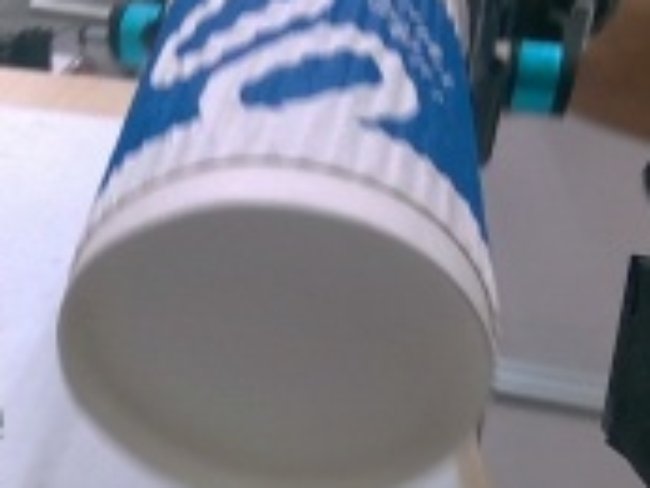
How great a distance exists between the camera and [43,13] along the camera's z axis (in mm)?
2609

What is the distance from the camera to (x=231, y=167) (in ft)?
0.319

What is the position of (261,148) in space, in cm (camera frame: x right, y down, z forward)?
(-0.8, -1.2, 10.0)

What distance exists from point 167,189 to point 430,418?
46 millimetres

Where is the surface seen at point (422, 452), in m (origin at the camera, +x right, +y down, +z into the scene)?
(0.013, 0.029, 0.112)

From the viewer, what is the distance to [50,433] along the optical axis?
27.5 centimetres

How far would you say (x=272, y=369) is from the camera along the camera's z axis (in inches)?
4.16

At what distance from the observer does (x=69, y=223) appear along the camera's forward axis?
39.5cm

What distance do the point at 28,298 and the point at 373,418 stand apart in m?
0.265

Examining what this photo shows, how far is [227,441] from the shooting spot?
0.112 meters

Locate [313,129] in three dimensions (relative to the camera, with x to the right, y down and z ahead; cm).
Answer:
(-0.2, -1.4, 10.3)

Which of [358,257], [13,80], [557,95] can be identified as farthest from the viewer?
[13,80]

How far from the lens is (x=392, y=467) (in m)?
0.114

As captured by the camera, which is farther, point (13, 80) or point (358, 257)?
point (13, 80)

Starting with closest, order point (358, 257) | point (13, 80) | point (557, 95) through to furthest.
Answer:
point (358, 257) → point (557, 95) → point (13, 80)

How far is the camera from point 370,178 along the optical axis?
9.9 cm

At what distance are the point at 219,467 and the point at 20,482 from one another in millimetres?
169

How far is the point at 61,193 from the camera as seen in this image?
1.380ft

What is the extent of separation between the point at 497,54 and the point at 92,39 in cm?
239.4

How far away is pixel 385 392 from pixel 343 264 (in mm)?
20

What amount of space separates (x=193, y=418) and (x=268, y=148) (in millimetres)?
39

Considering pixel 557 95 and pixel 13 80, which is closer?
pixel 557 95
